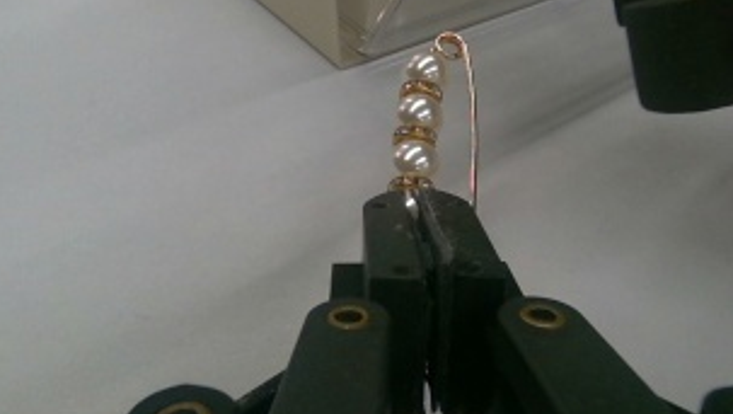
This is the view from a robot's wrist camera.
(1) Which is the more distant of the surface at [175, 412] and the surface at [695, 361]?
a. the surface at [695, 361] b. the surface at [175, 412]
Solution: a
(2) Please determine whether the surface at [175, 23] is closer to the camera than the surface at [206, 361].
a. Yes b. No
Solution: b
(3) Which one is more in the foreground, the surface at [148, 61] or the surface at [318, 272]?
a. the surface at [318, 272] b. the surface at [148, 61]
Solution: a
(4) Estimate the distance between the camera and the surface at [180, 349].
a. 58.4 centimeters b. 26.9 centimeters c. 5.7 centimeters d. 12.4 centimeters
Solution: d
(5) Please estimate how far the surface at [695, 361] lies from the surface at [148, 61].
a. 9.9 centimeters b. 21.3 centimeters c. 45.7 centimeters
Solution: b
